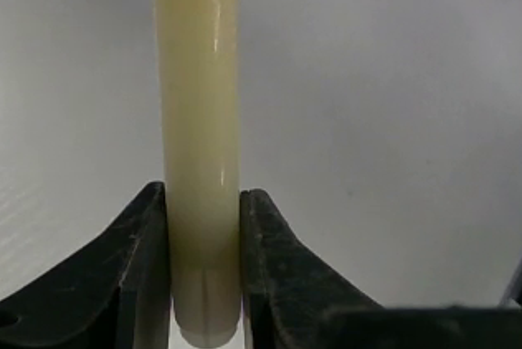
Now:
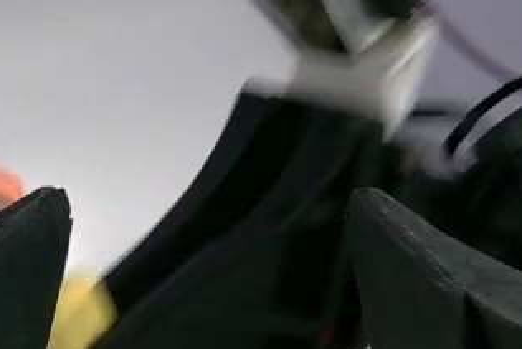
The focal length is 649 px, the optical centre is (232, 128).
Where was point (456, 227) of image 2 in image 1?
moved
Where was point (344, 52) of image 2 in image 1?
moved
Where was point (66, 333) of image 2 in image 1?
moved
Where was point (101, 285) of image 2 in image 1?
moved
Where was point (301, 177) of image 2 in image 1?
moved
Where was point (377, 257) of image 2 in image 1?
on the gripper
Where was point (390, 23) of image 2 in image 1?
moved
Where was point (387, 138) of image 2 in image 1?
moved
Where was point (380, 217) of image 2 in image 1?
on the gripper
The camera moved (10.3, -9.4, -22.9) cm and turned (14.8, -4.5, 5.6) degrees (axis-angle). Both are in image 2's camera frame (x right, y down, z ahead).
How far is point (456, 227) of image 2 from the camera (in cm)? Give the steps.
Same point in image 1: it moved, so can't triangulate
Depth ≈ 25.6 cm
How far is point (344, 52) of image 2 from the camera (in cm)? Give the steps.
Same point in image 1: it moved, so can't triangulate
Depth ≈ 24.6 cm
